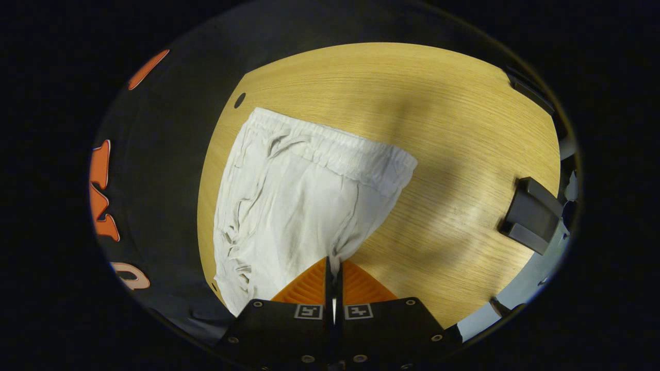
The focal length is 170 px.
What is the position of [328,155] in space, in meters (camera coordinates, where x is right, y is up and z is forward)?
(-0.002, 0.039, 0.166)

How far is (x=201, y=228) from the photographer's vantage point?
42.7 centimetres

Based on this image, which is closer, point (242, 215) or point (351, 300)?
point (351, 300)

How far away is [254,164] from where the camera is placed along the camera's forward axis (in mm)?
231

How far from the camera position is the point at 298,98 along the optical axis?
21.3 cm

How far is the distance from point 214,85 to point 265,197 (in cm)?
50.7

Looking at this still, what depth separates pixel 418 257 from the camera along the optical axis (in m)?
0.118

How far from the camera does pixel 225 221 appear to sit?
28.6cm

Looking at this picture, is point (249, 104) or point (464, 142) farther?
point (249, 104)

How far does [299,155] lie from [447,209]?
16.5 cm

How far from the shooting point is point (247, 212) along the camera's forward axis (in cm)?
23.2

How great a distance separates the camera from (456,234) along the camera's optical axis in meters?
0.103

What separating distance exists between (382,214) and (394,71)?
18.9 cm

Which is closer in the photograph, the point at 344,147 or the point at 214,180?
the point at 344,147

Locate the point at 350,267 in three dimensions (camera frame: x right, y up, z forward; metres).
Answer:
(0.016, -0.072, 0.121)

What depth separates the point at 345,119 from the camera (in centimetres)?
16.8

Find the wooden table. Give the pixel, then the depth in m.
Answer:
(464, 129), 0.102 m

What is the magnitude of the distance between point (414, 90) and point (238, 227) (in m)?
0.338
